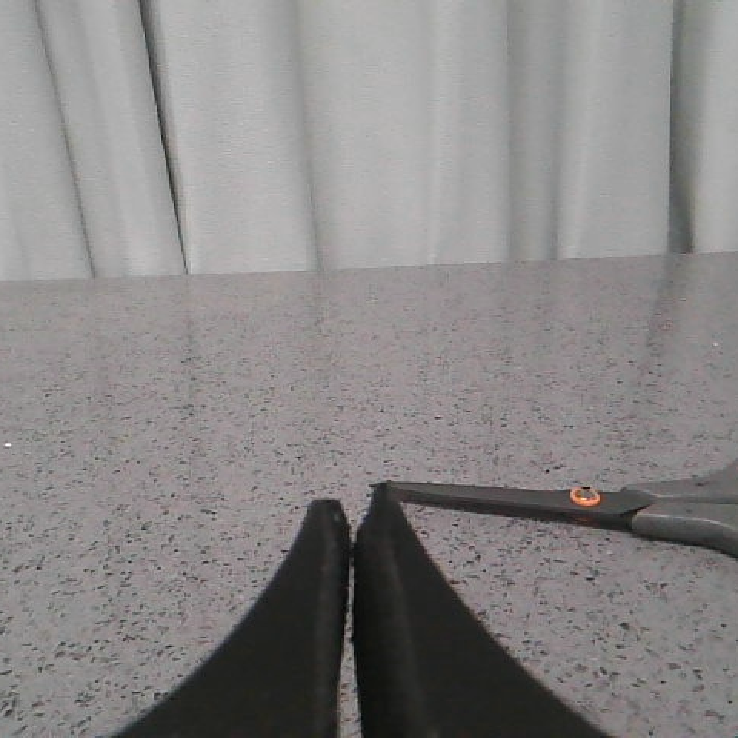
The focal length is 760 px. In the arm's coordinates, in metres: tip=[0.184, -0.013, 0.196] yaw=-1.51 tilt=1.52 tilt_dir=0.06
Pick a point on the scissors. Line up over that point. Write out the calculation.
Scissors: pixel (734, 511)
Where the gripper would land: below the image
Offset right in the image ~ 0.136 m
Offset up in the image ~ 0.130 m
Image right, in the arm's axes = (cos(yaw), sin(yaw)) = (cos(-1.51), sin(-1.51)) = (0.061, -0.998)
Image up, in the arm's axes = (-sin(yaw), cos(yaw)) = (0.998, 0.061)
Move = offset right * image right + offset up * image up = 0.136 * (0.061, -0.998) + 0.130 * (0.998, 0.061) = (0.138, -0.128) m
Target = tip + move = (0.184, -0.013) + (0.138, -0.128) = (0.322, -0.141) m
Length of the move = sqrt(0.138**2 + (-0.128)**2) = 0.188 m
Lined up already (within 0.02 m)? 0.188 >= 0.02, so no
